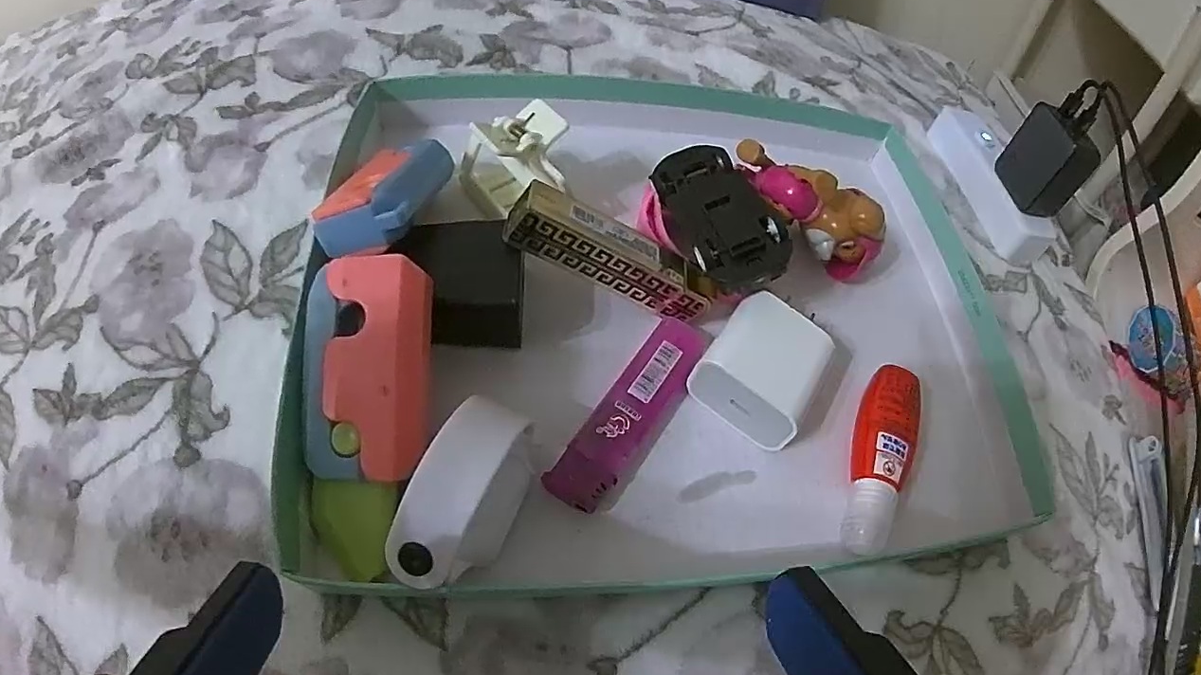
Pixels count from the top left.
(1) Is the purple tube too wide for the robot's fingers, which open to 0.05 m?
A. Yes
B. No
Solution: B. No
(2) With the purple tube as the reference, is the black box @ (473, 269) down or up on screen?
A. up
B. down
Solution: A. up
